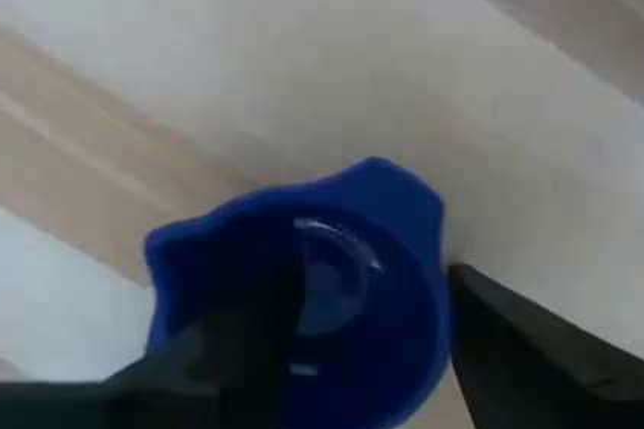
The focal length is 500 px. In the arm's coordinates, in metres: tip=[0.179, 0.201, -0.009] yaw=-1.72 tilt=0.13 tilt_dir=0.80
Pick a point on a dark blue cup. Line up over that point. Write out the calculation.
Dark blue cup: at (348, 304)
Spot straight below the gripper: (371, 285)
Offset right in the image ≈ -0.005 m
Offset up in the image ≈ -0.004 m
Image right, in the arm's axes = (cos(yaw), sin(yaw)) = (cos(-1.72), sin(-1.72)) = (-0.149, -0.989)
Image up, in the arm's axes = (-sin(yaw), cos(yaw)) = (0.989, -0.149)
Move = offset right × image right + offset up × image up = -0.005 × (-0.149, -0.989) + (-0.004) × (0.989, -0.149) = (-0.003, 0.006) m
Goal = tip + move = (0.179, 0.201) + (-0.003, 0.006) = (0.176, 0.207) m
Distance to move = √((-0.003)² + 0.006²) = 0.007 m
Lined up before the move (within 0.02 m)? 0.007 < 0.02, so yes
